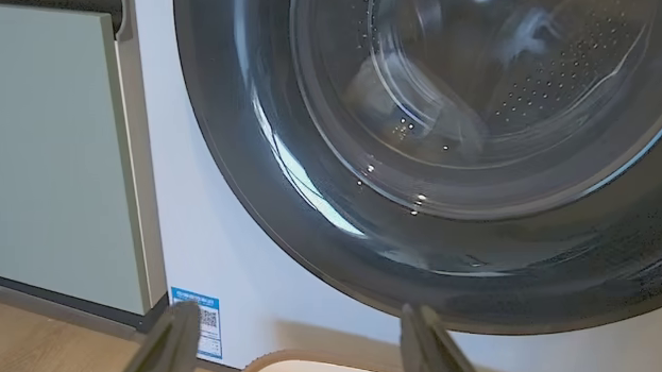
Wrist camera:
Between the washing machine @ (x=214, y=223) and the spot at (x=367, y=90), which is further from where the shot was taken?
the washing machine @ (x=214, y=223)
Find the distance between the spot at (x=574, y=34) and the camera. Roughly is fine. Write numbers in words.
forty centimetres
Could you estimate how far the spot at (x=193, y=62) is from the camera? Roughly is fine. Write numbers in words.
forty-five centimetres
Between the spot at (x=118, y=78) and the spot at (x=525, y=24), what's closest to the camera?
the spot at (x=525, y=24)
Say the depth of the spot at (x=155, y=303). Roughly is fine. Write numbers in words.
sixty-nine centimetres
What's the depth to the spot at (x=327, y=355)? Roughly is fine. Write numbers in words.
fifty-six centimetres
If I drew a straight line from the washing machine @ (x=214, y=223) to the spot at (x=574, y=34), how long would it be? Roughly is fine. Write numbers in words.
thirty-eight centimetres
